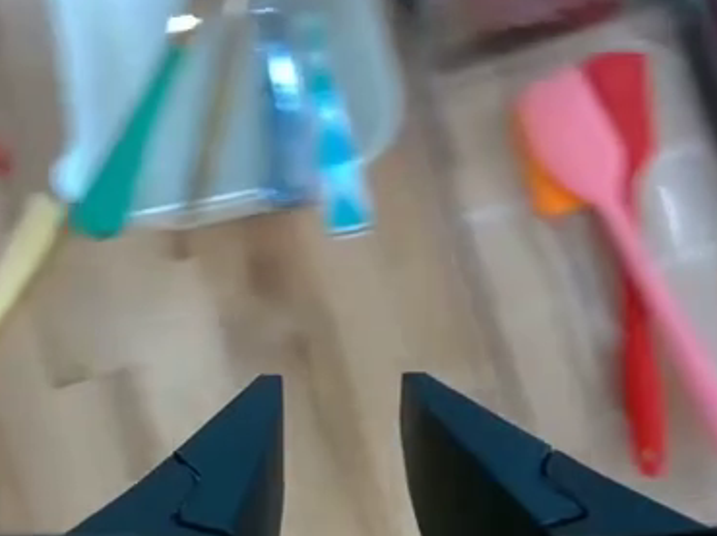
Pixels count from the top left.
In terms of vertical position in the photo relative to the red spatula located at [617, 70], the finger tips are further down.
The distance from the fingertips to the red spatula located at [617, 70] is 29cm.
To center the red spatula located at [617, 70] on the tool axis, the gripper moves 15cm to the right and 5cm up.
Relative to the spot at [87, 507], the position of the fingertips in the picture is higher.
